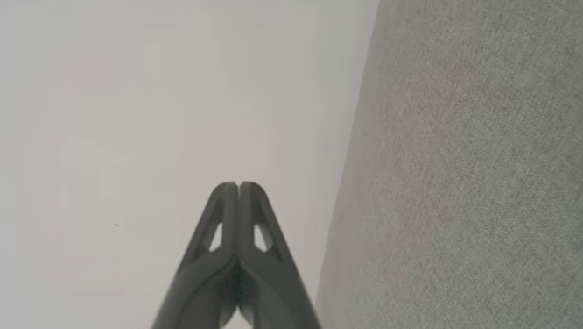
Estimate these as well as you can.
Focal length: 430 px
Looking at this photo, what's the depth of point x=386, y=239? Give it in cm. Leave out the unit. 35.4
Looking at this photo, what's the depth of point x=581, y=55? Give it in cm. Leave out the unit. 16.1
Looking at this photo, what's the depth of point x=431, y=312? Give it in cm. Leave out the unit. 27.9
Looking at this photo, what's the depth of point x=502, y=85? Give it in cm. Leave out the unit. 20.5
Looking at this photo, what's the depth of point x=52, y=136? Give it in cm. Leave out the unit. 52.0
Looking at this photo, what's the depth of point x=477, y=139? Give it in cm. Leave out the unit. 22.7
